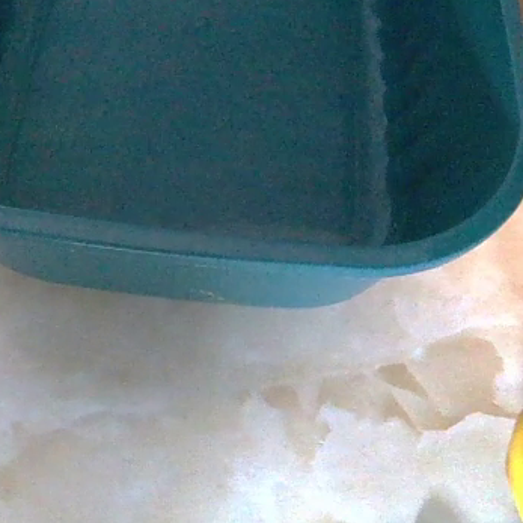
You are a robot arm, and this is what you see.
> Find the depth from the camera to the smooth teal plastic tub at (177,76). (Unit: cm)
It's roughly 21.4 centimetres from the lens.
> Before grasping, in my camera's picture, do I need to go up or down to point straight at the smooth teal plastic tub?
Should be up.
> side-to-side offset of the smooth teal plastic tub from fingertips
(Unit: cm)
Should be 1.3 centimetres left.
